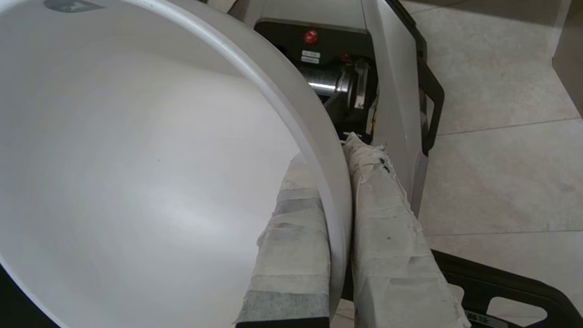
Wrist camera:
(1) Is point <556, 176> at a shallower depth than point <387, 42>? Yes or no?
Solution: no
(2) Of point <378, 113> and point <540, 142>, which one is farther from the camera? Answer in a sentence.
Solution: Point <540, 142> is further.
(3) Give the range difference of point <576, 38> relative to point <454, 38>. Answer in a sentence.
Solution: My estimate is -25.1 cm.
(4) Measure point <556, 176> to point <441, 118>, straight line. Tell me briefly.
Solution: Roughly 34.8 cm.
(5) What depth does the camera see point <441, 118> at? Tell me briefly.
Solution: Close to 115.2 cm.
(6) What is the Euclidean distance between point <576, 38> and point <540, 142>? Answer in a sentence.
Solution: I'd say 35.7 cm.
